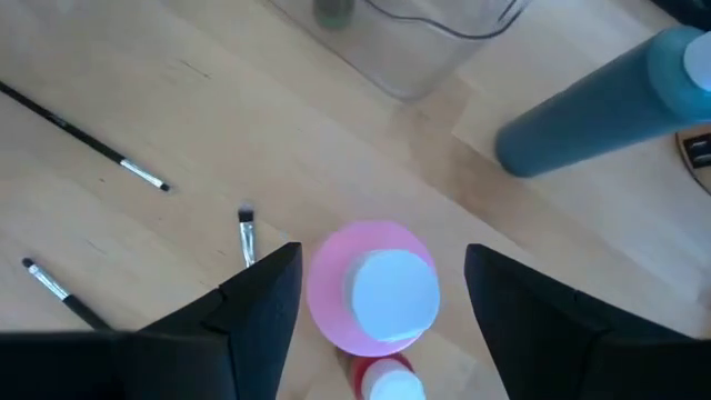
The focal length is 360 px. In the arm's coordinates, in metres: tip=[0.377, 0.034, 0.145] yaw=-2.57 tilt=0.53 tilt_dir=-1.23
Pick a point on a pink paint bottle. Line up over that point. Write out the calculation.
Pink paint bottle: at (378, 287)
Where the gripper would land: (388, 258)
Gap right in the picture ≈ -0.004 m
Gap up in the picture ≈ -0.008 m
Picture right, in the arm's axes = (cos(yaw), sin(yaw)) = (cos(-2.57), sin(-2.57)) = (-0.841, -0.541)
Picture up, in the arm's axes = (-sin(yaw), cos(yaw)) = (0.541, -0.841)
Move = gap right × picture right + gap up × picture up = -0.004 × (-0.841, -0.541) + (-0.008) × (0.541, -0.841) = (-0.001, 0.009) m
Target = tip + move = (0.377, 0.034) + (-0.001, 0.009) = (0.376, 0.043) m
Length of the move = √((-0.001)² + 0.009²) = 0.009 m
Lined up before moving (within 0.02 m)? 0.009 < 0.02, so yes
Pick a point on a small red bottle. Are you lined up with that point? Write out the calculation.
Small red bottle: at (384, 382)
Where the gripper would land: (388, 258)
Gap right in the picture ≈ 0.012 m
Gap up in the picture ≈ -0.057 m
Picture right, in the arm's axes = (cos(yaw), sin(yaw)) = (cos(-2.57), sin(-2.57)) = (-0.841, -0.541)
Picture up, in the arm's axes = (-sin(yaw), cos(yaw)) = (0.541, -0.841)
Move = gap right × picture right + gap up × picture up = 0.012 × (-0.841, -0.541) + (-0.057) × (0.541, -0.841) = (-0.041, 0.041) m
Target = tip + move = (0.377, 0.034) + (-0.041, 0.041) = (0.336, 0.075) m
Length of the move = √((-0.041)² + 0.041²) = 0.058 m
Lined up (within 0.02 m)? 0.058 ≥ 0.02, so no
